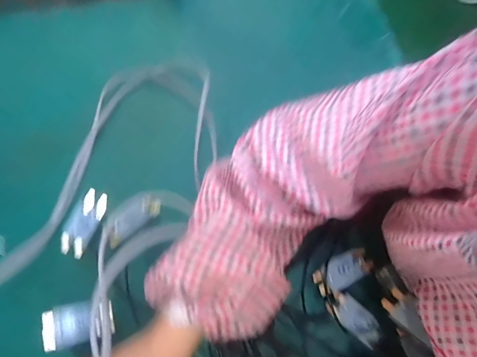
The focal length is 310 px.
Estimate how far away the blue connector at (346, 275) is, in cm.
32.8
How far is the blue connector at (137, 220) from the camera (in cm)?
35.6
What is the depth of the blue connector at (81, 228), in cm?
36.6
